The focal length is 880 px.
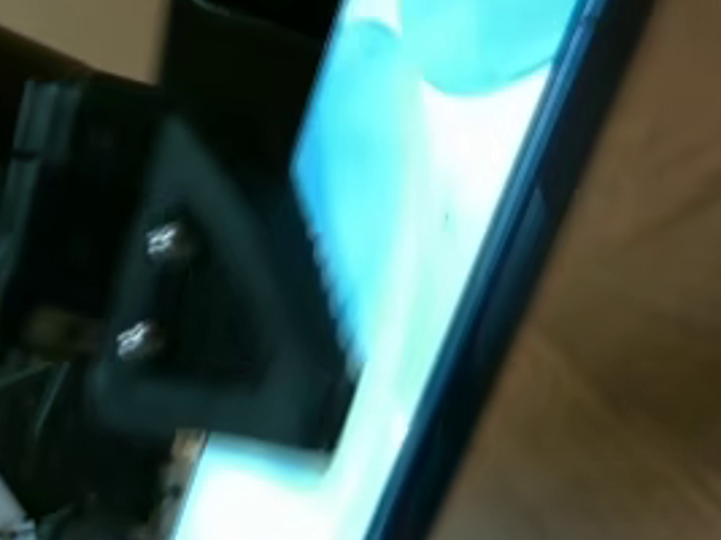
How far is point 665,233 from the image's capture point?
436 millimetres

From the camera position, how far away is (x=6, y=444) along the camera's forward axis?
26.3cm

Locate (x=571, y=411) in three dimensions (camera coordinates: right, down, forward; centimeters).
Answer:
(10.1, 7.1, 45.0)

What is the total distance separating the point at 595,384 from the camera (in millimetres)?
441

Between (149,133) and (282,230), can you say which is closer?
(282,230)

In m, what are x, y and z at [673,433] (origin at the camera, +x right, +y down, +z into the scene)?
(0.129, 0.070, 0.389)

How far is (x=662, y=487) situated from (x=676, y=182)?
0.479 ft

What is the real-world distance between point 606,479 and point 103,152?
313mm

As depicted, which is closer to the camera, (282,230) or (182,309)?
(282,230)

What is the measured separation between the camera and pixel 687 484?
373mm

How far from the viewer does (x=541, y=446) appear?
45.9cm

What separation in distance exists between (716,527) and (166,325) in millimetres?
273

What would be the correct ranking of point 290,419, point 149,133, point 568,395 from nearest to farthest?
point 290,419
point 149,133
point 568,395

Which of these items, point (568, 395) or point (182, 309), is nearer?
point (182, 309)

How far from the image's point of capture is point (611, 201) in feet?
1.57

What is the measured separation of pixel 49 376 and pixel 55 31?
597 millimetres

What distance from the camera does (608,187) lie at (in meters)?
0.49

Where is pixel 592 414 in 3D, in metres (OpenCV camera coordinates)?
(0.108, 0.070, 0.436)

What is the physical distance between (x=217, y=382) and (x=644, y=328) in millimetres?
319

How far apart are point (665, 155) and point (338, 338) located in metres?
0.37

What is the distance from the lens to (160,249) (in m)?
0.16

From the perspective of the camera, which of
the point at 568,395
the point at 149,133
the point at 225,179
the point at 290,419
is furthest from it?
the point at 568,395

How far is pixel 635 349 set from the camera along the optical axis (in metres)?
0.43
